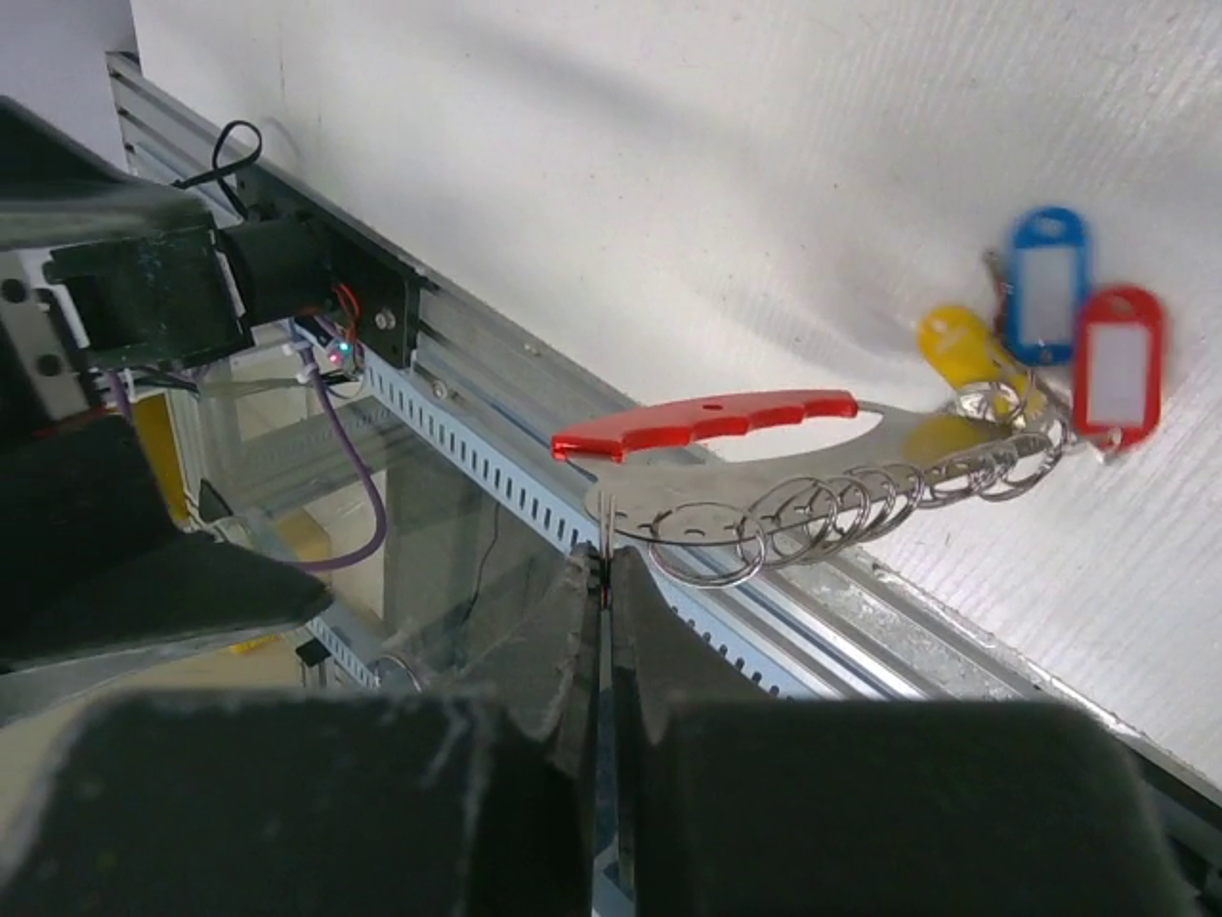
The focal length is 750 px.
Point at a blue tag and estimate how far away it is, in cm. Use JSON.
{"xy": [1051, 243], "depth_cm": 22.7}
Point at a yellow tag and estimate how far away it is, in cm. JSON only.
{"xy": [961, 348], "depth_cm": 25.2}
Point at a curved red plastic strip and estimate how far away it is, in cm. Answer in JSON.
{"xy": [673, 425], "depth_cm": 18.6}
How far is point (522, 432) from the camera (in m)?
0.43
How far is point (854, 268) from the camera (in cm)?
27.0
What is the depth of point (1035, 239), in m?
0.23
